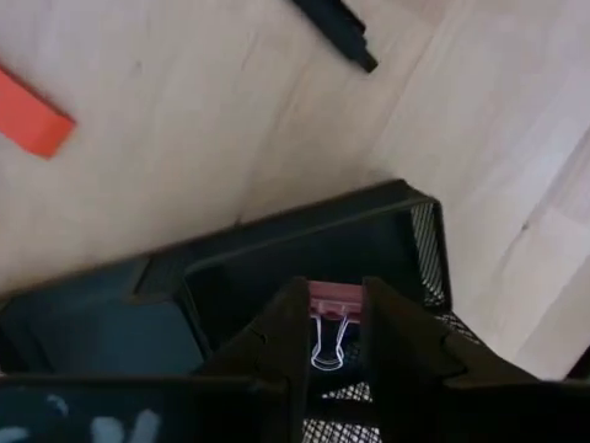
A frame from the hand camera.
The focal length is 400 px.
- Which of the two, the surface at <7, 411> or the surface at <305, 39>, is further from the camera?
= surface at <305, 39>
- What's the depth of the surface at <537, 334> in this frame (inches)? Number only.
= 9.3
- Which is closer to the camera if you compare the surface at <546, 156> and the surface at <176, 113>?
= surface at <176, 113>
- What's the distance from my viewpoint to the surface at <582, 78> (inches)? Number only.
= 7.5
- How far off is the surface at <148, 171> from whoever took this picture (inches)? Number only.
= 6.8
